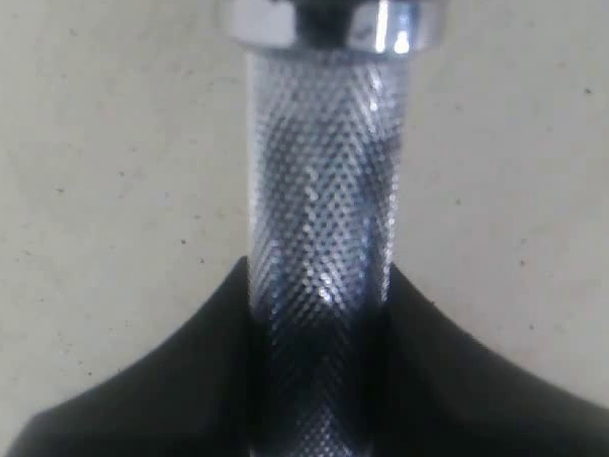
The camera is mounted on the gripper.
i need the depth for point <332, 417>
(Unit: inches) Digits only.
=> 3.9
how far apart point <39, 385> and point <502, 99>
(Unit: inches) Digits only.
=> 6.7
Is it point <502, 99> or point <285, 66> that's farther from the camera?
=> point <502, 99>
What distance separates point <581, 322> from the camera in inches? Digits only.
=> 5.1
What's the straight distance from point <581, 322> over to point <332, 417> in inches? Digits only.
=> 2.9
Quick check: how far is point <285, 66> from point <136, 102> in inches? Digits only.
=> 2.5
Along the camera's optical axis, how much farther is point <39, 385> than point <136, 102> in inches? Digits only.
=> 1.9
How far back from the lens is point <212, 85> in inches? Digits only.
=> 4.7
